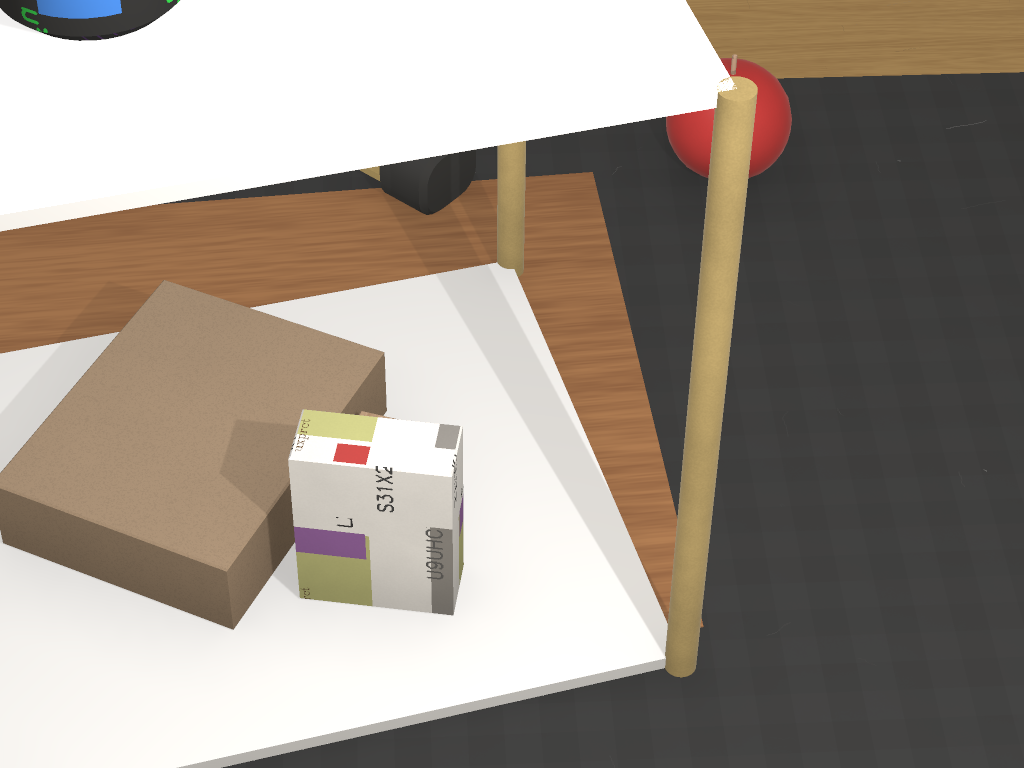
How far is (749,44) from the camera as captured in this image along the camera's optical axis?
276.2 cm

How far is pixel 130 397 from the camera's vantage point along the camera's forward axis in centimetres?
94.9

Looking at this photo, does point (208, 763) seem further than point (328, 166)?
Yes

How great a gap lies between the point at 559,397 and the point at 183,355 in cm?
16.5

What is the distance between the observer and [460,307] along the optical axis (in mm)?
1045

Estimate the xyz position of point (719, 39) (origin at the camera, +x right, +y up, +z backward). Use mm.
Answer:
(251, 416, -2769)

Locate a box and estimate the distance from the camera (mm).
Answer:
(378, 511), 877 mm

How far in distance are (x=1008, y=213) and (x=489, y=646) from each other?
37.0cm

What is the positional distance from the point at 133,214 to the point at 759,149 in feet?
0.99

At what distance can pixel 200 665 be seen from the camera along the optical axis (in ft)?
2.94

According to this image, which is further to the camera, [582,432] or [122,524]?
[582,432]

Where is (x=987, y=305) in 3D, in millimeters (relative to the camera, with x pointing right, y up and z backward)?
(220, 36, -1059)

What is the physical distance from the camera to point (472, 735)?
0.88 m

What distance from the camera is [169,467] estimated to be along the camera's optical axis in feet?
3.02

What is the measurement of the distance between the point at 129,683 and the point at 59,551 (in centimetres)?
6.9

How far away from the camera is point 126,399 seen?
3.111ft

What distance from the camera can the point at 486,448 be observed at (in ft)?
3.22
